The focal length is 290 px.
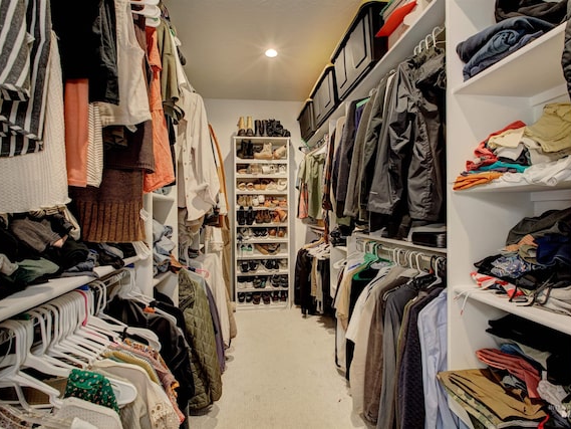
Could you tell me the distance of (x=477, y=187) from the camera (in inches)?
38.2

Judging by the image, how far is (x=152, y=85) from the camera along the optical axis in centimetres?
107

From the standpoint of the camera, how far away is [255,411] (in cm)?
167

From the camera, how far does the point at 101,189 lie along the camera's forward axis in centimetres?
95

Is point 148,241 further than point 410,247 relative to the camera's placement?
No

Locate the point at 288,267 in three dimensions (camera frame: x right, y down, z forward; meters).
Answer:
(0.03, 0.64, 3.51)

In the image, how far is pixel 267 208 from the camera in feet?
11.4

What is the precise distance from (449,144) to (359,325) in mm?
923

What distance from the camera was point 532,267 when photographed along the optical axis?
35.8 inches

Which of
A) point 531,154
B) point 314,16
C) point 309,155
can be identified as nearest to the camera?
point 531,154

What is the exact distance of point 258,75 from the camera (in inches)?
116

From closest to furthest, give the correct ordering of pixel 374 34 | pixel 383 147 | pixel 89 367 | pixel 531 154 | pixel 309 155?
pixel 89 367 < pixel 531 154 < pixel 383 147 < pixel 374 34 < pixel 309 155

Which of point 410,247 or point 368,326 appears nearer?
point 368,326

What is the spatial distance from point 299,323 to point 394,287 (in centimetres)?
178

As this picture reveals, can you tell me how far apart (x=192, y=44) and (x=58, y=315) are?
2.29m

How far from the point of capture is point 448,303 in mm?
1091

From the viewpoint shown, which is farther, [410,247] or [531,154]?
[410,247]

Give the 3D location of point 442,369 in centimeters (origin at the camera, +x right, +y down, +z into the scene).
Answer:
(59, 58, 112)

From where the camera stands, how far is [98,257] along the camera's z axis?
0.99m

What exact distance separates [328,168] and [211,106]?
2.18 meters

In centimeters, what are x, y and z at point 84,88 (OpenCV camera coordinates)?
(-49, -30, 69)

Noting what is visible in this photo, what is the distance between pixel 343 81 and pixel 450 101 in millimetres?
1178

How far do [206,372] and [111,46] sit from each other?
1529 millimetres
